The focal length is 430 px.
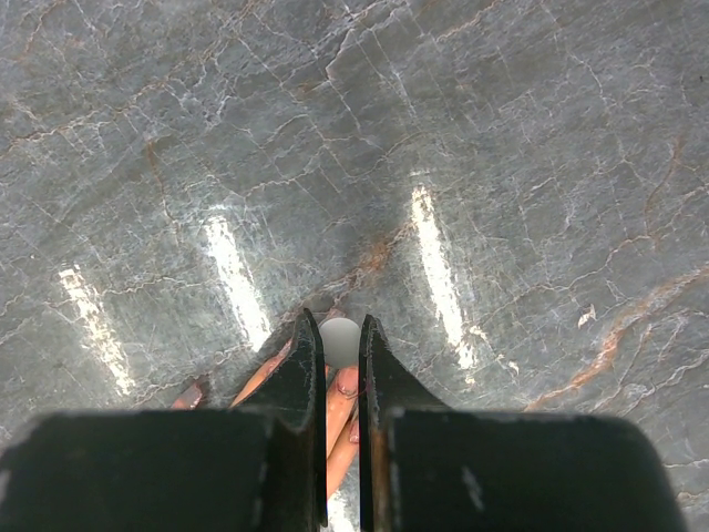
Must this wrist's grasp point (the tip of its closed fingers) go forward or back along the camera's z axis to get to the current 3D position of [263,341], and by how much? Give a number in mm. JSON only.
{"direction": "forward", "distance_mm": 48}

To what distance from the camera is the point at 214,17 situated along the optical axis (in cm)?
15.7

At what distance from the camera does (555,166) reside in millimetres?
170

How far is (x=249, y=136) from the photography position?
17.0cm

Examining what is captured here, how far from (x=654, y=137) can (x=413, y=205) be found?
3.76 inches

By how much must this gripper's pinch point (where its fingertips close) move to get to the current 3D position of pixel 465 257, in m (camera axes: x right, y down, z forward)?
(0.050, -0.025, 0.033)

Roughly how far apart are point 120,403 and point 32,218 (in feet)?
0.309

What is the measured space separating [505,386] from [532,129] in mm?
113

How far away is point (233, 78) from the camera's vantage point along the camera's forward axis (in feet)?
0.537

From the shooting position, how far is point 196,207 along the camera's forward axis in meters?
0.179

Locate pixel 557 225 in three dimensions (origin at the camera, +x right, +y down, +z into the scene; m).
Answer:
(0.084, -0.017, 0.177)

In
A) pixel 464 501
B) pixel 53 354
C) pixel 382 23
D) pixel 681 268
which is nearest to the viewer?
pixel 464 501

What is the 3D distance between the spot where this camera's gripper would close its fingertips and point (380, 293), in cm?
4.2

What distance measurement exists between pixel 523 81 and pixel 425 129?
40 millimetres

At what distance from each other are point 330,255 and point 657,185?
13.4cm

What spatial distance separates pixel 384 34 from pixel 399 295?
0.102 m

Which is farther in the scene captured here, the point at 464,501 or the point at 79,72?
the point at 79,72

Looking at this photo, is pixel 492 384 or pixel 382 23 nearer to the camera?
pixel 382 23

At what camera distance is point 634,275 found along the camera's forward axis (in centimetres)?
18.2

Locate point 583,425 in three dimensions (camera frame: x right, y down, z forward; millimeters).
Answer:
(19, 13, 35)

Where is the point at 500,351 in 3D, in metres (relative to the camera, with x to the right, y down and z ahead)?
(0.067, 0.038, 0.195)

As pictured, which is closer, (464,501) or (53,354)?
(464,501)

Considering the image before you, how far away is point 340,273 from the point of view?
7.31 inches

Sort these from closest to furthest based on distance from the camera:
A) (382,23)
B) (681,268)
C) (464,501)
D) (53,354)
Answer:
(464,501), (382,23), (681,268), (53,354)

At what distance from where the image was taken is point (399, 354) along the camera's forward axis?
19.6 centimetres

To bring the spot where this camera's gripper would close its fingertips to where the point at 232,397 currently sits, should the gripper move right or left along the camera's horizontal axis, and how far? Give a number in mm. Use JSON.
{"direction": "left", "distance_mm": 55}

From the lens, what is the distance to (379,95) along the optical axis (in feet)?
0.538
